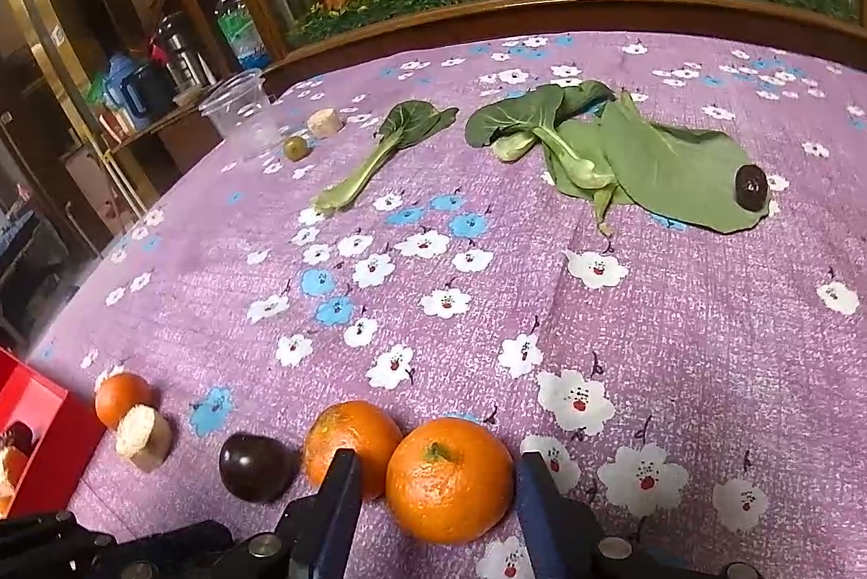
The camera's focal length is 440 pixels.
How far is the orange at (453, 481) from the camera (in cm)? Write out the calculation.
True span: about 3.4 cm
Endpoints: (386, 481), (514, 481)
Apparent span = 514 - 386 = 128 px
Distance from the camera = focal length * true span / apparent span = 440 * 3.4 / 128 = 11.7 cm
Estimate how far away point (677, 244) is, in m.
0.17
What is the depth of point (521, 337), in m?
0.17
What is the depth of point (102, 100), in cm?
125.9
